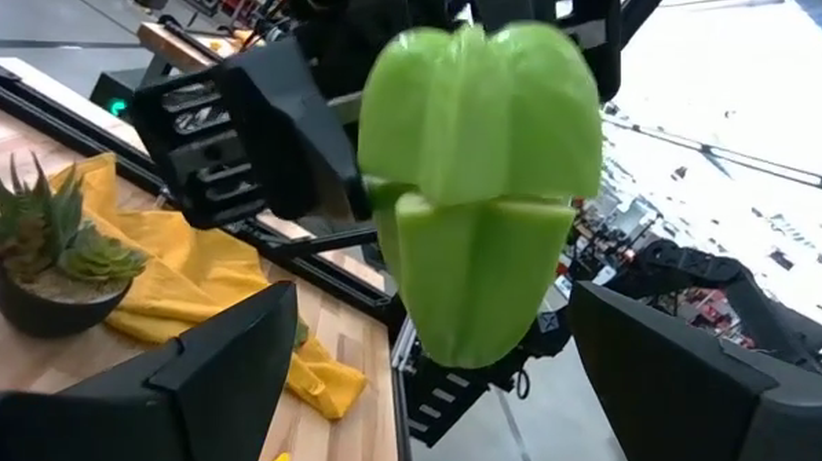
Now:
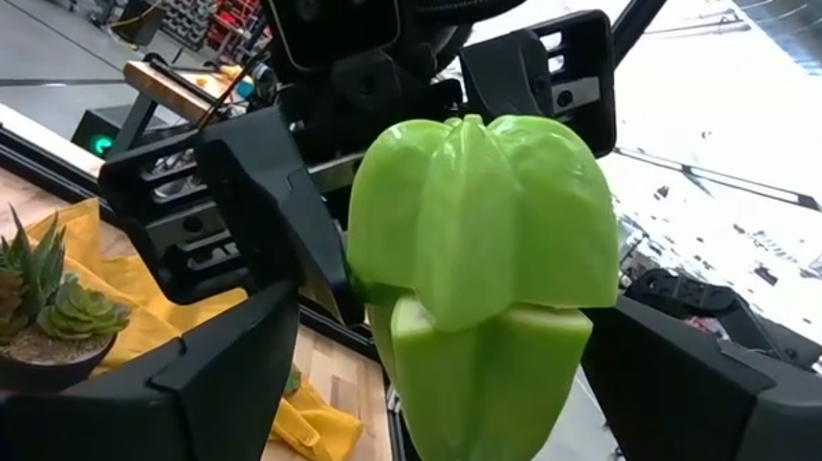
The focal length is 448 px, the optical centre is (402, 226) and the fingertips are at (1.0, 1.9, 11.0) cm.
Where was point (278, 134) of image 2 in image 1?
[295, 64]
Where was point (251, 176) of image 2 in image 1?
[269, 101]
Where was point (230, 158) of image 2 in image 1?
[249, 85]
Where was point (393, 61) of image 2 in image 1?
out of view
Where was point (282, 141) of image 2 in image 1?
[299, 71]
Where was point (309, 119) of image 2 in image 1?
[323, 55]
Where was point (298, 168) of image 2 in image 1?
[313, 94]
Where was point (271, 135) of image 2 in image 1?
[289, 65]
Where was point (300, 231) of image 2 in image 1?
[314, 140]
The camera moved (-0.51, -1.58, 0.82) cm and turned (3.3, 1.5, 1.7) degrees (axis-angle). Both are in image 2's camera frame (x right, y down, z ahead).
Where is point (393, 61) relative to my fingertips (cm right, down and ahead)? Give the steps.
In image 1: out of view, so can't triangulate
Depth by eye ≈ 16.1 cm
Right of the camera = (x - centre x) * depth / focal length = (393 - 402) * 16.1 / 448 = -0.3 cm
Down from the camera = (y - centre y) * depth / focal length = (61 - 226) * 16.1 / 448 = -5.9 cm
Offset = (right, down, depth) - fingertips = (-0.3, -5.9, 16.1) - (1.0, 1.9, 11.0) = (-1.3, -7.8, 5.1) cm
Would the fingertips close on that exact spot? no
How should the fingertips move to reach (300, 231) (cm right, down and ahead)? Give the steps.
In image 1: (314, 140)
Lens distortion: small
Without the rotation = (314, 140) rotated by (-3.3, -1.5, -1.7) degrees = (300, 169)
Shift in y = 169 - 231 = -62 px
Pixels from centre = 169 - 226 = -57 px
Depth = (focal length * move down - pixels from centre * move ahead) / shift = (448 * (-1.58) - (-57) * 0.82) / (-62) = (-707.84 - (-46.74)) / (-62) = -661.1 / (-62) = 10.7 cm
Right of the camera = (x - centre x) * depth / focal length = (300 - 402) * 10.7 / 448 = -2.4 cm
Down from the camera = (y - centre y) * depth / focal length = (231 - 226) * 10.7 / 448 = 0.1 cm
Offset = (right, down, depth) - fingertips = (-2.4, 0.1, 10.7) - (1.0, 1.9, 11.0) = (-3.4, -1.8, -0.3) cm
Would the fingertips close on that exact spot? maybe
